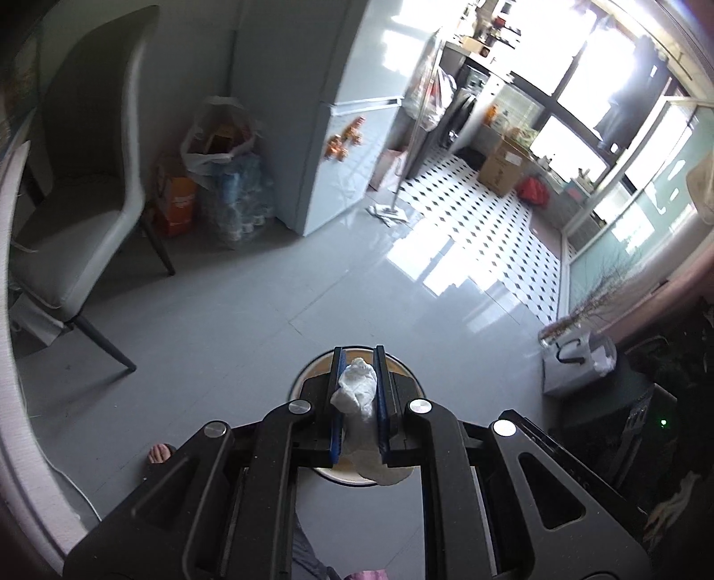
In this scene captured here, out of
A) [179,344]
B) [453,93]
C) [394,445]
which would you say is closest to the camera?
[394,445]

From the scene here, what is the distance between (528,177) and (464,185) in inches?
33.25

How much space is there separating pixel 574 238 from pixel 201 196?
2.994 metres

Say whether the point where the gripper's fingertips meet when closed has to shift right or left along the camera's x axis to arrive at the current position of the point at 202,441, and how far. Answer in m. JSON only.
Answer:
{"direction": "left", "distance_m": 0.040}

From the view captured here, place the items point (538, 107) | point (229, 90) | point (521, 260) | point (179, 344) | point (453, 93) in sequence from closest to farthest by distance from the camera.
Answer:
point (179, 344)
point (229, 90)
point (453, 93)
point (521, 260)
point (538, 107)

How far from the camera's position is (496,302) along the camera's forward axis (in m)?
1.261

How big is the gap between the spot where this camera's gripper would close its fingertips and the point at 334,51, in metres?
0.769

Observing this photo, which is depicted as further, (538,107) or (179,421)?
(538,107)

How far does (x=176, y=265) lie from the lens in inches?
34.15

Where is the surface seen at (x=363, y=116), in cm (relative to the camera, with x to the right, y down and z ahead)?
(2.2, -57.2, 80.2)

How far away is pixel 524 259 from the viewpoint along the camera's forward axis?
5.215 feet

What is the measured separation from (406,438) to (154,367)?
0.901 meters

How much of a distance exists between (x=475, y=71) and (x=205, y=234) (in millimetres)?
1567

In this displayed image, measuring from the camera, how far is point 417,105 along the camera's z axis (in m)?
1.057

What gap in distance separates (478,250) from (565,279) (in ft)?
2.830

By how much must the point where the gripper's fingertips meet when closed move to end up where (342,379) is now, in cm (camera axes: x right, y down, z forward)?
(-0.4, -0.4, -4.4)

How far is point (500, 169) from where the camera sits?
6.188 feet

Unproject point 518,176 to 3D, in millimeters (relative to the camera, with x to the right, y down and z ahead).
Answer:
(1314, -888, 1825)

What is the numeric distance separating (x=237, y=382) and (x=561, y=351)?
134.8 centimetres

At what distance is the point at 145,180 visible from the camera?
30.77 inches

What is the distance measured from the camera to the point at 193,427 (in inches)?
24.25

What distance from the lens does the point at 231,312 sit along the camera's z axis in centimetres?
84.9

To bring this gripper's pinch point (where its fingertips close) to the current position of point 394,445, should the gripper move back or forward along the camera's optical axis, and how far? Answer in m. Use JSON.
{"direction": "back", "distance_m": 0.066}

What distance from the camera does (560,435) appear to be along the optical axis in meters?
0.849

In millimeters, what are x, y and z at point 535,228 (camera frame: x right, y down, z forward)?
(1518, -489, 1942)

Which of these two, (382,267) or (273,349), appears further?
(382,267)

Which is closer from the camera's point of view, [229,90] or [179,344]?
[179,344]
